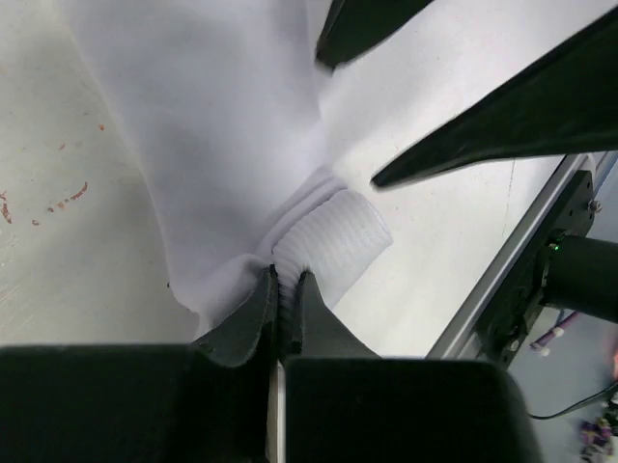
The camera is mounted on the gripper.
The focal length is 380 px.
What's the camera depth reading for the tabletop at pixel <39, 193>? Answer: approximately 11.0 centimetres
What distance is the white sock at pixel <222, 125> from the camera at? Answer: approximately 13.8 centimetres
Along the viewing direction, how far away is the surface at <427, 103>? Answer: approximately 20.9 centimetres
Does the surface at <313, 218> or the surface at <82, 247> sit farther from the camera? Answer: the surface at <313, 218>
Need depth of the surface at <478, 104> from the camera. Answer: approximately 7.4 centimetres
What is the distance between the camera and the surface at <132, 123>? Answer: approximately 12.1 centimetres
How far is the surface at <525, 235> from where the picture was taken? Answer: approximately 31.7 centimetres
